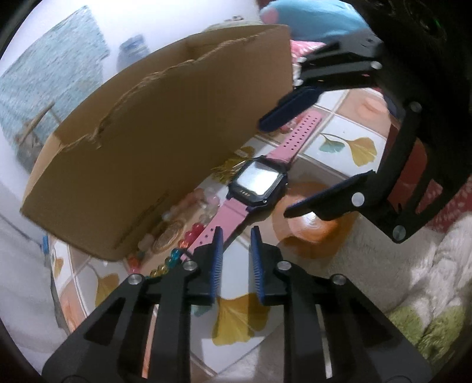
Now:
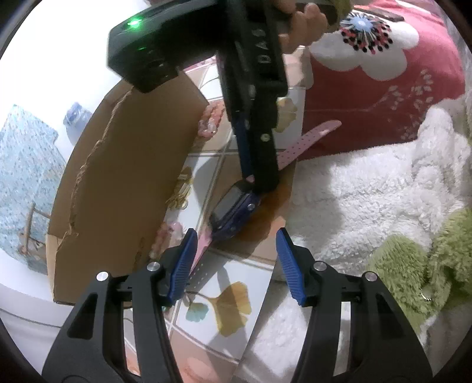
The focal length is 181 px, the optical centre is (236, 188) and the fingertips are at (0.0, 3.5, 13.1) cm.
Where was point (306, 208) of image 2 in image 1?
[351, 247]
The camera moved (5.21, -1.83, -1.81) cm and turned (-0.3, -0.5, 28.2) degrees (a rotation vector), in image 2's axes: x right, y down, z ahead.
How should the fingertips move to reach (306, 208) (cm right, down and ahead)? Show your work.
Match in image 1: (351, 247)
Lens distortion: too large to triangulate
Estimated depth ≈ 13.8 cm
Right of the camera ≈ 5.6 cm
Down from the camera ≈ 1.6 cm
From the fingertips = (right, down, depth) - fingertips = (5.6, 1.6, 13.8) - (0.0, 3.5, 13.1) = (5.6, -1.9, 0.7) cm
Between the fingers? no
